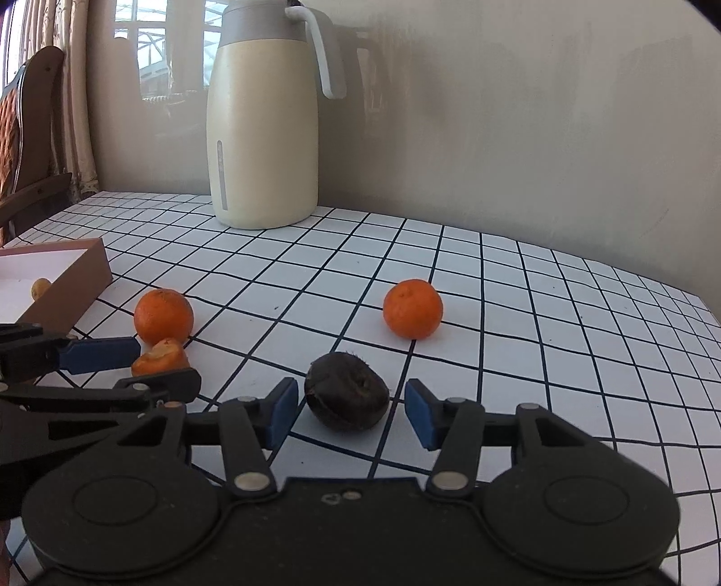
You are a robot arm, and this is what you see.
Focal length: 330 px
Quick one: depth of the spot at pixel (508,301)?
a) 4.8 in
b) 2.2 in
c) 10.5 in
c) 10.5 in
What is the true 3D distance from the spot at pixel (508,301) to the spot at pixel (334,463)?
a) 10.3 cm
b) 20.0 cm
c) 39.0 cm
b) 20.0 cm
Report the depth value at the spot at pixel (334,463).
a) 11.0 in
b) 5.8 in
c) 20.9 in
b) 5.8 in
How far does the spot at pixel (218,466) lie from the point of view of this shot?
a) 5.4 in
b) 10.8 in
a) 5.4 in
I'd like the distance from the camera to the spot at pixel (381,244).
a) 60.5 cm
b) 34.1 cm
b) 34.1 cm
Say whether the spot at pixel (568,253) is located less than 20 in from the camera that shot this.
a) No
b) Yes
b) Yes
